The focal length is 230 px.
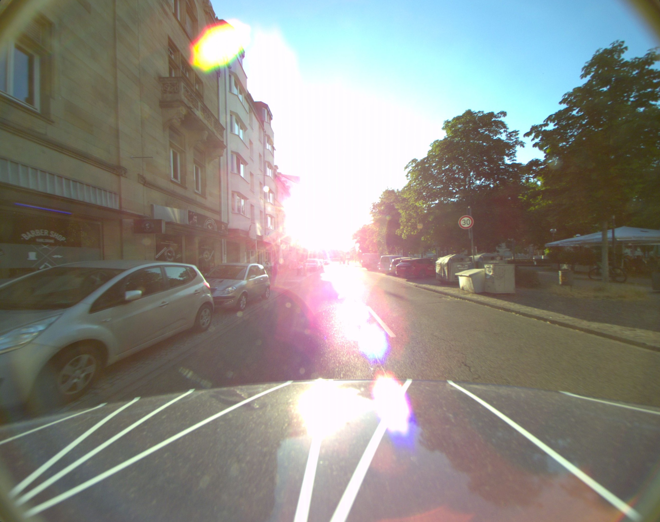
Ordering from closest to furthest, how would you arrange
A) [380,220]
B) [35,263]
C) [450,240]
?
[35,263]
[450,240]
[380,220]

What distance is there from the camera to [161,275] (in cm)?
423

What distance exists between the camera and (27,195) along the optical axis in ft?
17.7

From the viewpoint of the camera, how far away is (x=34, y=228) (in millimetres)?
7682

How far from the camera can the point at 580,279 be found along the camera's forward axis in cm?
1353

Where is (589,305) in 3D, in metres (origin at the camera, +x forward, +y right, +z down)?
(6.84, 7.60, 1.22)

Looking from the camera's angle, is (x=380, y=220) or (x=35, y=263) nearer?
(x=35, y=263)

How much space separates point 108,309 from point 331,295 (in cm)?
835

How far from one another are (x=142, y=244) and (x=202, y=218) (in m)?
2.78

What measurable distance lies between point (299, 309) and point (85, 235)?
7.00m

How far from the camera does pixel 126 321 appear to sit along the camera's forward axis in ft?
11.0

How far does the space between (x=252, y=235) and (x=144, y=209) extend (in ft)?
27.0

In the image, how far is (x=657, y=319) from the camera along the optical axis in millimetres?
5347

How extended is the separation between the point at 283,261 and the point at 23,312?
28914 millimetres

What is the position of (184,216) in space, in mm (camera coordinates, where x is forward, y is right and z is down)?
(9683, -6125, -1947)

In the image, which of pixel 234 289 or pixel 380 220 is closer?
pixel 234 289

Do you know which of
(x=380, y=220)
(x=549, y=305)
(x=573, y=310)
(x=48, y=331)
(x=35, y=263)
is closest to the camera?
(x=48, y=331)

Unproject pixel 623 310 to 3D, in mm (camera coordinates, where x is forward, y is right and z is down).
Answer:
(6122, 7734, 1237)

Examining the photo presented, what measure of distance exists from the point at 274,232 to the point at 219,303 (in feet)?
63.9

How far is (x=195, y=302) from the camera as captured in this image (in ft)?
16.2

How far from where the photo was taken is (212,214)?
13730mm

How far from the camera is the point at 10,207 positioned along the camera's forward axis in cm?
512

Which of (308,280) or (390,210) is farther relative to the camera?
(390,210)
